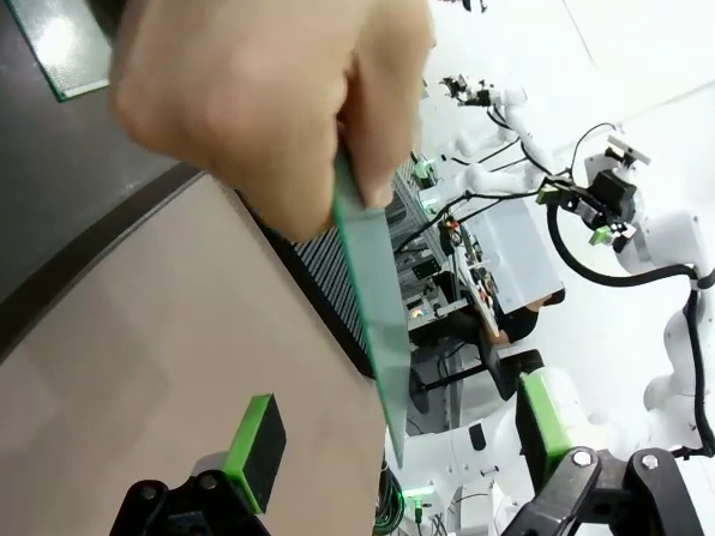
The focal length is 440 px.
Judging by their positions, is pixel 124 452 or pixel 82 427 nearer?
pixel 82 427

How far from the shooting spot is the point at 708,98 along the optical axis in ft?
10.49

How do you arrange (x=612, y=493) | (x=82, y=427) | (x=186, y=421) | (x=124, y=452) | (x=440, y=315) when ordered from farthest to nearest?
(x=440, y=315), (x=186, y=421), (x=124, y=452), (x=82, y=427), (x=612, y=493)

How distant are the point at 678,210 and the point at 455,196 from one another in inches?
68.97

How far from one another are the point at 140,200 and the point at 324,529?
35.9cm

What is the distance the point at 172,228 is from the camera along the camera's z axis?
372mm

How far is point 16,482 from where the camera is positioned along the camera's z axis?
0.16 m

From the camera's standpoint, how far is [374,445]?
548mm

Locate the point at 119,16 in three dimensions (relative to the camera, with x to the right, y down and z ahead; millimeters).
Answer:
(-277, -294, 393)

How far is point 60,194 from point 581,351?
4.25 m

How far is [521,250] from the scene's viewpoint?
2391mm

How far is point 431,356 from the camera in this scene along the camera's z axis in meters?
3.44

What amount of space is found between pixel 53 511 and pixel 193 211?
0.30 meters

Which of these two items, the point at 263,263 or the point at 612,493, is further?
the point at 263,263

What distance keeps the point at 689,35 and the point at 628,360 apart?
10.916ft

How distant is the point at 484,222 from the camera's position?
8.315 feet

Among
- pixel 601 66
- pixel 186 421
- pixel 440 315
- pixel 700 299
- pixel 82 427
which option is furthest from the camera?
pixel 601 66

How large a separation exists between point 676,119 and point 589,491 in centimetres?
488.6

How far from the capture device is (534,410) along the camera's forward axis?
11.2cm

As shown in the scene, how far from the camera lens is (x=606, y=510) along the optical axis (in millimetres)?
82

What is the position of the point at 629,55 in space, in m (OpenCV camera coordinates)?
(2.610, -2.048, 3.254)

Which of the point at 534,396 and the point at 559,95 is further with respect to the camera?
the point at 559,95

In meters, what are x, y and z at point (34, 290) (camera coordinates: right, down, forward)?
(-0.206, 0.014, 0.224)
